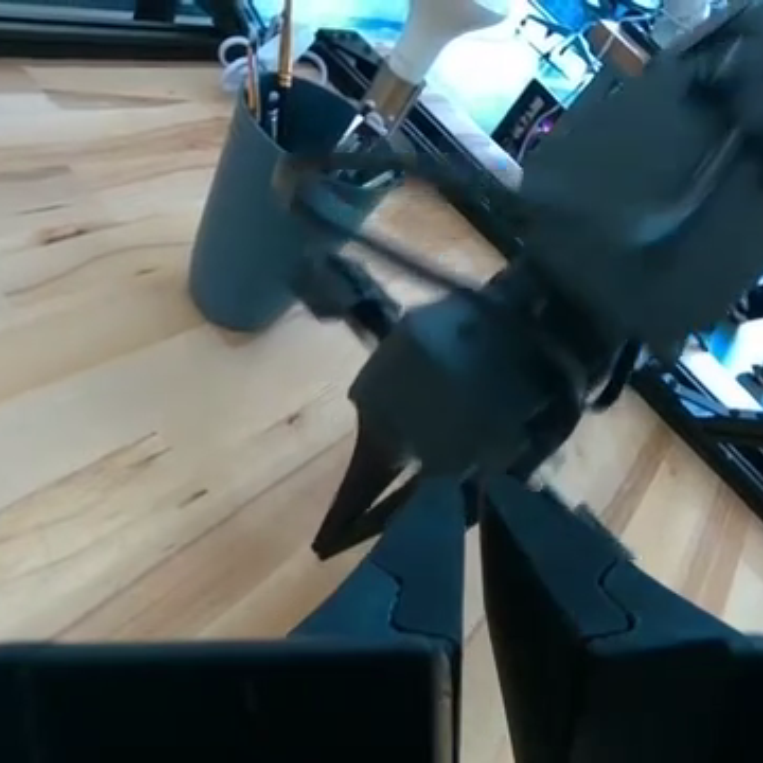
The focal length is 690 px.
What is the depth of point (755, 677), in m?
0.035
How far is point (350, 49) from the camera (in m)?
0.677
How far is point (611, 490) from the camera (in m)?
0.496
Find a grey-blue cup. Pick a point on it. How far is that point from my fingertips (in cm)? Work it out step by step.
Where the fingertips would meet: at (473, 508), depth ≈ 11.0 cm
Grey-blue cup: at (251, 244), depth ≈ 34.3 cm
Forward = object depth - fingertip depth = 34.3 - 11.0 = 23.3 cm
Right of the fingertips ≈ -8.9 cm
Down from the fingertips ≈ -9.1 cm
Distance = √(forward² + right² + down²) = √(23.3² + (-8.9)² + (-9.1)²) = 26.6 cm
